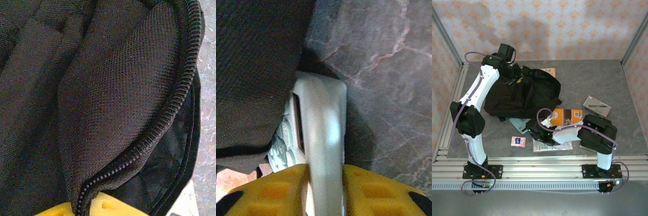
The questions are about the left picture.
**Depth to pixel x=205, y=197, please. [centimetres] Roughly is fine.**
approx. 61 centimetres

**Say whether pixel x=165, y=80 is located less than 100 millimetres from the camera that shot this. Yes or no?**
yes

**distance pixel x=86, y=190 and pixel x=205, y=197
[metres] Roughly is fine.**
approx. 0.62 metres

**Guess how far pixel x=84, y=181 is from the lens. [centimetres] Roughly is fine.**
approx. 8 centimetres

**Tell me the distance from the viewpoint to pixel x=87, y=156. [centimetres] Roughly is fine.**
approx. 8 centimetres

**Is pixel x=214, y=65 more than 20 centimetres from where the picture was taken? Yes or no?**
yes

